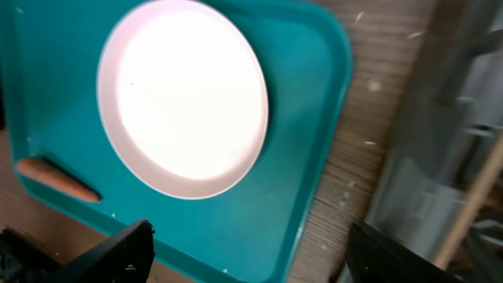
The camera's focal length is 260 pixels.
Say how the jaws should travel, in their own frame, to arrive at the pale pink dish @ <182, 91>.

left: 67 mm / up: 10 mm / forward: 179 mm

